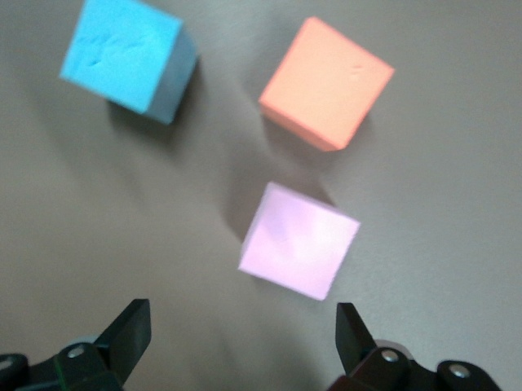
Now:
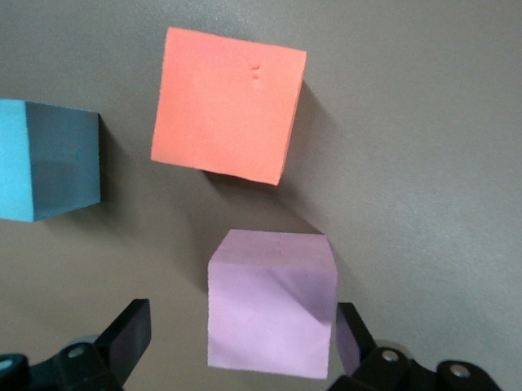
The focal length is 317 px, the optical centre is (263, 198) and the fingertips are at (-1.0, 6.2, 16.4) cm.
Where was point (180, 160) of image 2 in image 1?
[284, 106]
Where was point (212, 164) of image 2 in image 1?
[304, 118]
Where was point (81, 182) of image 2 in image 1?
[171, 100]
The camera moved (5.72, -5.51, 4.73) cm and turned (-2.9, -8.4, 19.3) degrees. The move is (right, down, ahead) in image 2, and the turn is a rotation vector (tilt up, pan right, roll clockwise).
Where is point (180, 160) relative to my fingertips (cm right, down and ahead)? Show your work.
In image 1: (284, 106)
Lens distortion: small
Corrected for the turn = (284, 106) rotated by (2.9, 8.4, -19.3) degrees = (296, 78)
Shift in x = 296 − 180 = 116 px
Pixels from centre = 296 − 263 = 33 px
Depth = (focal length × move right − pixels from centre × move ahead) ÷ shift = (317 × 5.72 − 33 × 4.73) ÷ 116 = (1813.24 − 156.09) ÷ 116 = 1657.15 ÷ 116 = 14.3 cm
Right of the camera = (x − centre x) × depth ÷ focal length = (180 − 263) × 14.3 ÷ 317 = -3.7 cm
Down from the camera = (y − centre y) × depth ÷ focal length = (160 − 198) × 14.3 ÷ 317 = -1.7 cm
Offset = (right, down, depth) − fingertips = (-3.7, -1.7, 14.3) − (-1.0, 6.2, 16.4) = (-2.7, -7.9, -2.1) cm
Between the fingers? no
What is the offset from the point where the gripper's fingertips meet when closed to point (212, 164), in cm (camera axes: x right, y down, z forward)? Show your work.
In image 1: (304, 118)
Lens distortion: small
Corrected for the turn = (304, 118) rotated by (2.9, 8.4, -19.3) degrees = (320, 81)
Shift in x = 320 − 212 = 108 px
Pixels from centre = 320 − 263 = 57 px
Depth = (focal length × move right − pixels from centre × move ahead) ÷ shift = (317 × 5.72 − 57 × 4.73) ÷ 108 = (1813.24 − 269.61) ÷ 108 = 1543.63 ÷ 108 = 14.3 cm
Right of the camera = (x − centre x) × depth ÷ focal length = (212 − 263) × 14.3 ÷ 317 = -2.3 cm
Down from the camera = (y − centre y) × depth ÷ focal length = (164 − 198) × 14.3 ÷ 317 = -1.5 cm
Offset = (right, down, depth) − fingertips = (-2.3, -1.5, 14.3) − (-1.0, 6.2, 16.4) = (-1.3, -7.7, -2.1) cm
Between the fingers? no
